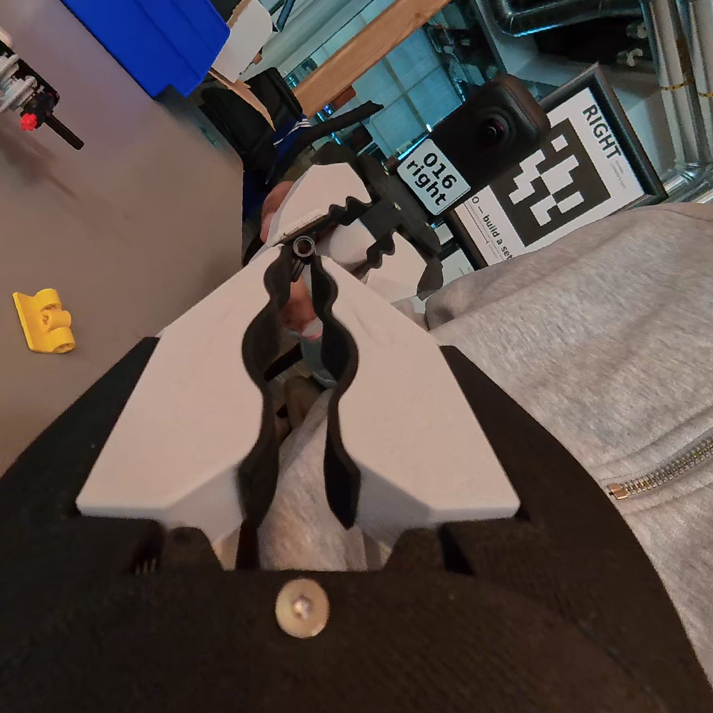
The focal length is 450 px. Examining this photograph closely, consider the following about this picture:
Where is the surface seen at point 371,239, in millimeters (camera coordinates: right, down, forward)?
(7, -65, 241)

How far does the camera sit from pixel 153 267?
0.241 m

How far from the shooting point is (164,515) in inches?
2.53

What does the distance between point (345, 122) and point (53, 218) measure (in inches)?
83.06

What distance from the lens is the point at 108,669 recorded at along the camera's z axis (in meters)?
0.047

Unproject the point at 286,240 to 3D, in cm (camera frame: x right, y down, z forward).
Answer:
(-2.5, -4.1, 14.9)

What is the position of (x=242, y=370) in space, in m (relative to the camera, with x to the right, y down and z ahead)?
(-0.023, 0.002, 0.087)

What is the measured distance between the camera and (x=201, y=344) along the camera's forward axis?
0.302 ft

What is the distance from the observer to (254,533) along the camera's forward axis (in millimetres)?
196

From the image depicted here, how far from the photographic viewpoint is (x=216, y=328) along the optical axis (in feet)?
0.315

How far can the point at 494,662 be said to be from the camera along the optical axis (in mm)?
52

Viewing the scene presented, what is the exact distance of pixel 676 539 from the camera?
0.202m

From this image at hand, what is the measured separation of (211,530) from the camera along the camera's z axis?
70mm
